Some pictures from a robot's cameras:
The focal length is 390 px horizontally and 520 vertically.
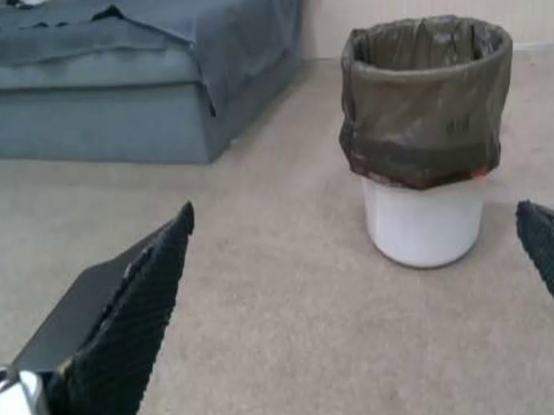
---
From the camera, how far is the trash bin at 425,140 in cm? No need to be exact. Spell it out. fifty-three centimetres
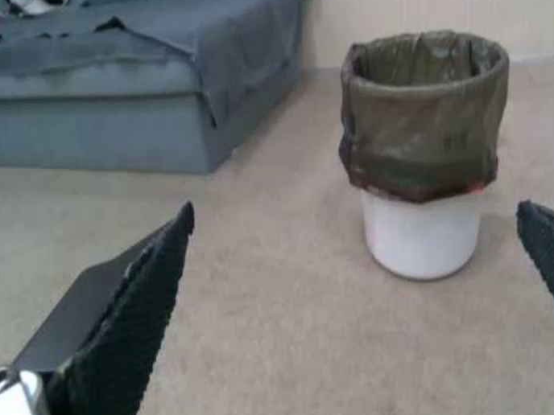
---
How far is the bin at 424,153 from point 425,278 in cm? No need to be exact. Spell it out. eighteen centimetres
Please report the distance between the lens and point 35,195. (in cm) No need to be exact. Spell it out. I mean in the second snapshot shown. one hundred eight centimetres
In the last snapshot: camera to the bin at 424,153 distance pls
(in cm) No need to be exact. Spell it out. fifty-four centimetres
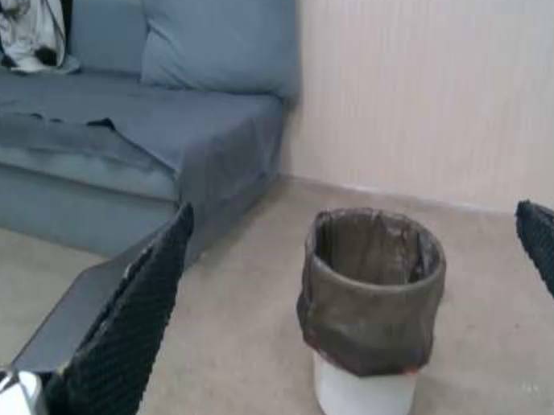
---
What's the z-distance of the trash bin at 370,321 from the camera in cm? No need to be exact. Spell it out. sixty-two centimetres
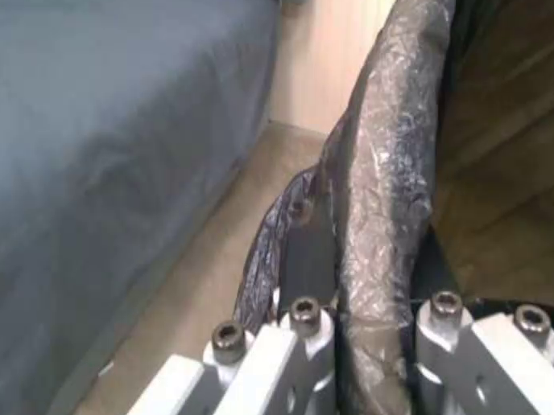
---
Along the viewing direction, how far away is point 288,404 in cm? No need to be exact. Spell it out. nine centimetres
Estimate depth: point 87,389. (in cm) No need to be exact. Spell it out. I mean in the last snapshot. fifty-two centimetres
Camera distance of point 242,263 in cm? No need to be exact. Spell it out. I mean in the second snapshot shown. seventy-six centimetres
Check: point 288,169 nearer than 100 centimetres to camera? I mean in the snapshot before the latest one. no
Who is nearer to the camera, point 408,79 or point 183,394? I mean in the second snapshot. point 183,394
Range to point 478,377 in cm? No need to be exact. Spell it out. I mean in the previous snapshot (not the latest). eighty-three centimetres
